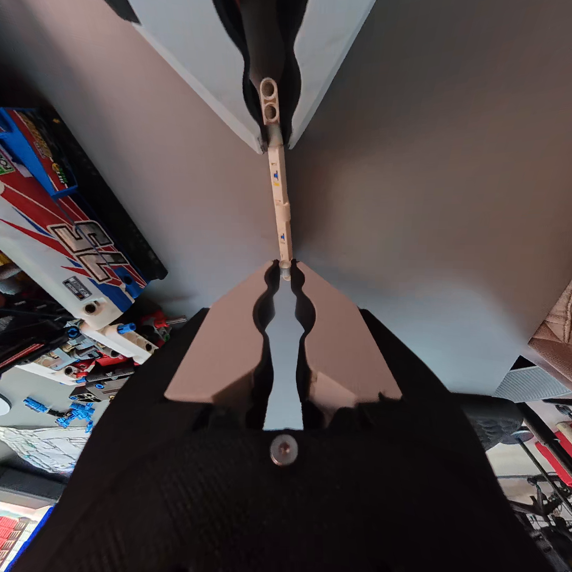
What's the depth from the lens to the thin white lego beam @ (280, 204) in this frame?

The thin white lego beam @ (280, 204) sits about 4.8 inches away.

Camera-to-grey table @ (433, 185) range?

5.3 inches, roughly.

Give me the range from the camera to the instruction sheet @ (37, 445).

12.8 inches from the camera.

